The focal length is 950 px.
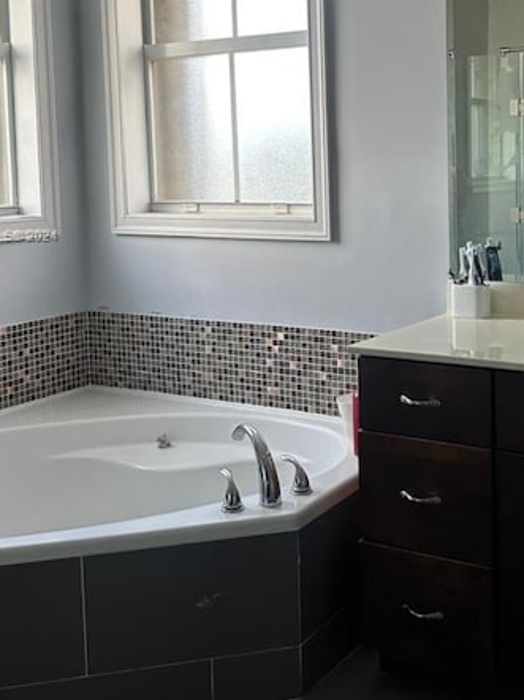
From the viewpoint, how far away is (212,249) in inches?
132

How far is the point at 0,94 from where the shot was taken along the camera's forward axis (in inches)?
136

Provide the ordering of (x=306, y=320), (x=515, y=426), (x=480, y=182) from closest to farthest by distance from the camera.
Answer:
(x=515, y=426), (x=480, y=182), (x=306, y=320)

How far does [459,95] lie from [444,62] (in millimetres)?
116

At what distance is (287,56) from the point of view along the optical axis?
10.3 ft

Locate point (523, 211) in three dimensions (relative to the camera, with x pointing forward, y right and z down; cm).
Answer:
(264, 75, -39)

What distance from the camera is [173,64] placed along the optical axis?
11.4 ft

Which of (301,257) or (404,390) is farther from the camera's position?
(301,257)

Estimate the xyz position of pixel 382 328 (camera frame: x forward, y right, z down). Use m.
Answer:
(3.01, 0.38, -0.07)

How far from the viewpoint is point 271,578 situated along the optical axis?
2.37 meters

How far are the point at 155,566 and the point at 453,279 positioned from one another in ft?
3.77

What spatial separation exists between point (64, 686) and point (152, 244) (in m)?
1.64

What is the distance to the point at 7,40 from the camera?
11.2 feet

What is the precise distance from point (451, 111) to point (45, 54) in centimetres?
155

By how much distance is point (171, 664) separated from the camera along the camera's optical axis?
93.3 inches

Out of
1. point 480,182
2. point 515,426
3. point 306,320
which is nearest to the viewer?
point 515,426

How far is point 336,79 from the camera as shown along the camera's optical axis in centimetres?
294

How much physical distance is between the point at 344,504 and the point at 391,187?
0.99 metres

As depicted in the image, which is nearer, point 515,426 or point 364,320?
point 515,426

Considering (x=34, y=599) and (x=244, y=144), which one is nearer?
(x=34, y=599)

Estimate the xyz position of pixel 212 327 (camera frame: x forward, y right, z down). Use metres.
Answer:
(3.40, -0.17, -0.08)

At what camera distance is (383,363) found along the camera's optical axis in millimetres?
2279

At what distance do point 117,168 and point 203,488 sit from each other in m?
1.24
